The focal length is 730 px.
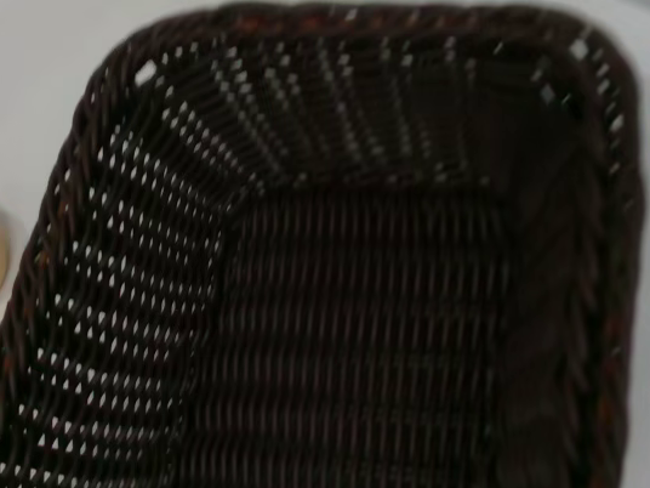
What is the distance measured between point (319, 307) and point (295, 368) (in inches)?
1.32

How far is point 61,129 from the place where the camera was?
1.518 ft

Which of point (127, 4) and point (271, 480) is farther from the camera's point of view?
point (127, 4)

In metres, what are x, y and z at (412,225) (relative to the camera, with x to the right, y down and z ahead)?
(0.046, -0.010, 0.381)

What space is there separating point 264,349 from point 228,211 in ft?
0.26

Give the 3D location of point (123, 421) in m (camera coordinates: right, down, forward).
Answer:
(-0.098, 0.087, 0.362)

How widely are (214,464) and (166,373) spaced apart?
5.2cm

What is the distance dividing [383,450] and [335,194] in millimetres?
137

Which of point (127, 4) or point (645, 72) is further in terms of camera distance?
point (127, 4)

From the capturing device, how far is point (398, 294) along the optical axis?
1.219ft

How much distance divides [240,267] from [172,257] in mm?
40

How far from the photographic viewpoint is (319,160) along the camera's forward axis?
387mm

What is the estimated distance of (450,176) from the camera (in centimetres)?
37.9

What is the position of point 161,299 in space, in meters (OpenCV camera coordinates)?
(-0.084, 0.028, 0.380)

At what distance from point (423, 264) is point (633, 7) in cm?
17.0

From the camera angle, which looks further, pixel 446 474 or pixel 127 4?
pixel 127 4

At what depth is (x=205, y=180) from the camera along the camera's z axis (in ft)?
1.28

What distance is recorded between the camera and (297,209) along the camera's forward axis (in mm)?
405

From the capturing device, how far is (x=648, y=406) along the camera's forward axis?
331mm

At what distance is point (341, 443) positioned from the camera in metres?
0.36

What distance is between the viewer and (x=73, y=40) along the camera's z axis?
482mm
